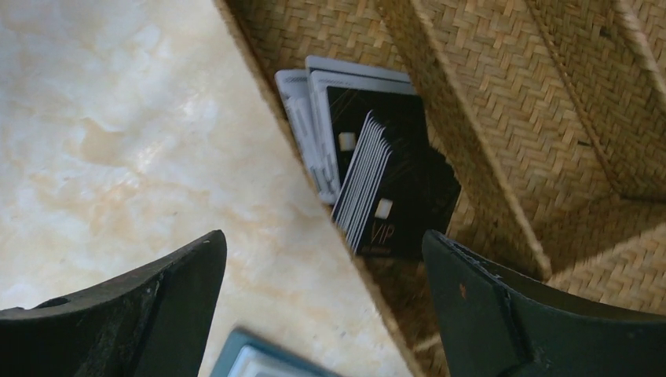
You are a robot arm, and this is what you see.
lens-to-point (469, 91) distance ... 21.7 cm.
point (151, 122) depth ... 22.9 cm.
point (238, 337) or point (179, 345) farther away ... Point (238, 337).
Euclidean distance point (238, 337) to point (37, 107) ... 21.0 cm.
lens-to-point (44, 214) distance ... 23.6 cm.
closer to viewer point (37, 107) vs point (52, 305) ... Point (52, 305).
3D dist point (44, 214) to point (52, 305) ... 21.9 cm.
